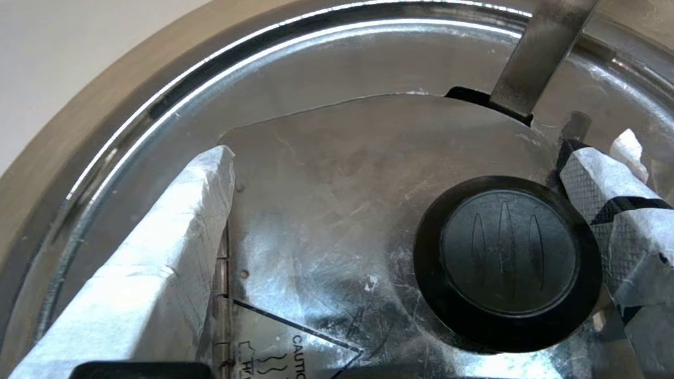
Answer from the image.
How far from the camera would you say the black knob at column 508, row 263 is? 9.6 cm
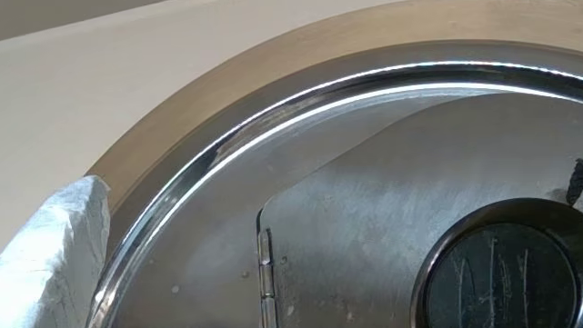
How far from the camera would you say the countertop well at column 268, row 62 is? 23.5 cm
